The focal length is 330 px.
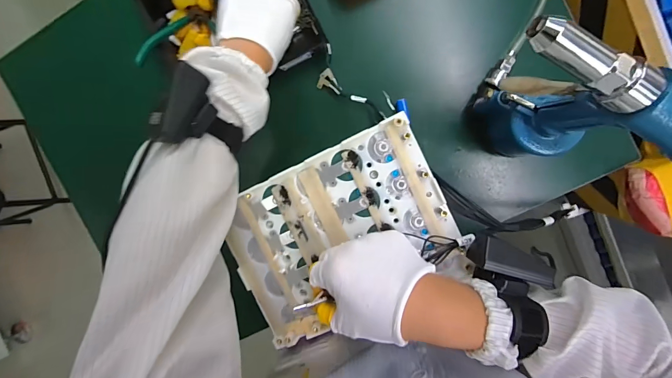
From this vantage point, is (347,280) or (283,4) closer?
(347,280)

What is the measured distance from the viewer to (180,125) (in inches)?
11.16

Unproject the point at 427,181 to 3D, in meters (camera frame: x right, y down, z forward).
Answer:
(0.093, -0.007, 0.335)

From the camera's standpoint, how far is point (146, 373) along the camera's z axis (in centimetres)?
21.8

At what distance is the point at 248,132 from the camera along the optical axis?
0.349 meters

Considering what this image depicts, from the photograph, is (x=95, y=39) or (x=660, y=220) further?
(x=95, y=39)

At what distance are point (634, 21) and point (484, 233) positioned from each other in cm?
33.1

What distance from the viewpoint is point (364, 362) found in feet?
1.279

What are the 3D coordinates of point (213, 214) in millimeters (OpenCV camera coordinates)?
(-113, 23, 300)

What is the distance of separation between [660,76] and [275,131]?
0.448 m

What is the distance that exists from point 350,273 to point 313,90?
307 millimetres

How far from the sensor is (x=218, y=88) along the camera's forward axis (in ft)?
1.038

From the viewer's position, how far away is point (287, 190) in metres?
0.355

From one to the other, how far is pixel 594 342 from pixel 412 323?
147 millimetres

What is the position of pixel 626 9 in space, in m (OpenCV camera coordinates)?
(0.356, -0.220, 0.402)

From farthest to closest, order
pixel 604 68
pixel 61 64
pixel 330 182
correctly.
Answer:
pixel 61 64, pixel 330 182, pixel 604 68

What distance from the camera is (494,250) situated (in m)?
0.294

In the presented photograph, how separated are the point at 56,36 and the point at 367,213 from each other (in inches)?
22.55

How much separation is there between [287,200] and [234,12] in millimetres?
214

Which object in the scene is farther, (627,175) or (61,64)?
(61,64)

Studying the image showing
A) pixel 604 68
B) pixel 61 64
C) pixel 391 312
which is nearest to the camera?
pixel 604 68

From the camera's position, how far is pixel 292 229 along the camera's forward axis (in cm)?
35.9

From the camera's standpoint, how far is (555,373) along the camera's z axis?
281 millimetres
